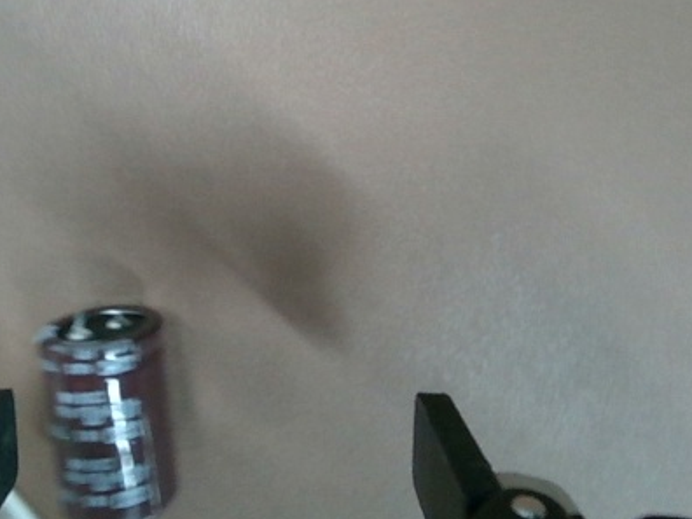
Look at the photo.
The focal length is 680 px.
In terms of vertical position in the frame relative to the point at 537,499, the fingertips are further up.
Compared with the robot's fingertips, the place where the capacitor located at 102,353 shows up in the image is higher.
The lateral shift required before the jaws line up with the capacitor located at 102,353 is 2.5 cm to the left.
